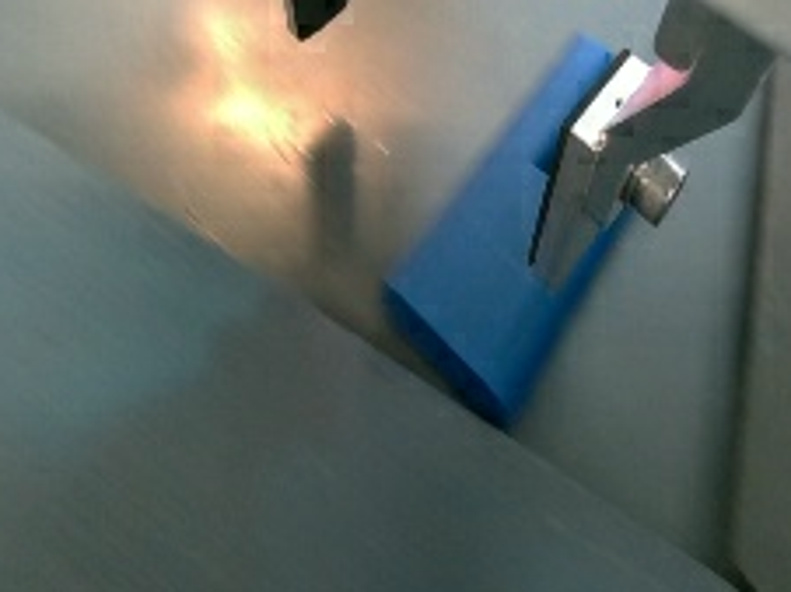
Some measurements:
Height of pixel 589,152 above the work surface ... 5.5 centimeters
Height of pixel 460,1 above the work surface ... 0.0 centimeters
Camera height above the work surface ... 13.2 centimeters
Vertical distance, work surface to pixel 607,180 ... 5.1 centimeters
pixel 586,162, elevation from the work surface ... 5.2 centimeters
